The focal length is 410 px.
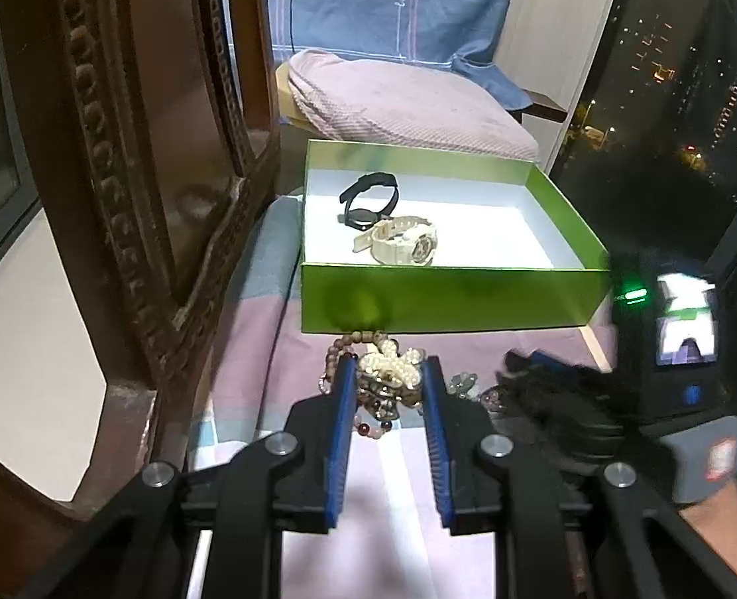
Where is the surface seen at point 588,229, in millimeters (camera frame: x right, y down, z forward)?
(217, -66, 356)

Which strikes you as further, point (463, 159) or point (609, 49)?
point (609, 49)

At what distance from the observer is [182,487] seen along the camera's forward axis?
2.74 inches

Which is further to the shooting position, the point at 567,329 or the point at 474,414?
the point at 567,329

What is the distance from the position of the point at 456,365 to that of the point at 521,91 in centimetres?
89.4

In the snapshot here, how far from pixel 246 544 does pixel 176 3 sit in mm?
224

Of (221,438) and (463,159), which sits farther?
(463,159)

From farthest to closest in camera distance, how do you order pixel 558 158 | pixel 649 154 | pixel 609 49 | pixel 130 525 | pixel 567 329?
pixel 558 158 > pixel 609 49 > pixel 649 154 > pixel 567 329 > pixel 130 525

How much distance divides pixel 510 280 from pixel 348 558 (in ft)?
0.749

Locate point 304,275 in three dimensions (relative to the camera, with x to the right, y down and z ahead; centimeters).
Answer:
(-4.4, -1.6, 27.5)

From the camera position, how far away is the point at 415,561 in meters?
0.206

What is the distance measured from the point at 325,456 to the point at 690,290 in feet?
0.613

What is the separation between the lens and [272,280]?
319 millimetres

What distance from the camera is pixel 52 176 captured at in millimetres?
103

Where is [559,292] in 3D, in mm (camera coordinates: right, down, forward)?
(162, -4, 320)

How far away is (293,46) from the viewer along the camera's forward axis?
0.842 metres

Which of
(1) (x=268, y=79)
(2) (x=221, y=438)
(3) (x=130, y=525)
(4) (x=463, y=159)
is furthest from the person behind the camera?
(4) (x=463, y=159)

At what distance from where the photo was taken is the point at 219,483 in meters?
0.073

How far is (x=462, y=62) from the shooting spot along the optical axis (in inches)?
37.10

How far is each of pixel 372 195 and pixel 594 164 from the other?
3.319ft

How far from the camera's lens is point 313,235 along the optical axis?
16.01 inches

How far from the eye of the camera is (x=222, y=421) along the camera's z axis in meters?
0.215

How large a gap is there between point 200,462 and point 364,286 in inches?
6.39
